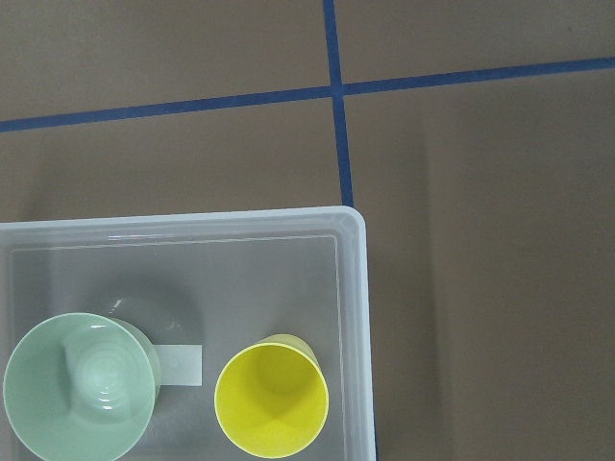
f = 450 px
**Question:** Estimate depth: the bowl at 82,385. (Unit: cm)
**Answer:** 37.8cm

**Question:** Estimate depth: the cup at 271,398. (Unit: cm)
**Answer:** 36.5cm

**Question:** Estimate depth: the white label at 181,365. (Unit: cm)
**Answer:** 38.4cm

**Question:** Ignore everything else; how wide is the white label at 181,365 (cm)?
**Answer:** 3.6cm

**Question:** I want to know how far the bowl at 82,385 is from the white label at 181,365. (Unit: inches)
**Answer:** 3.3in

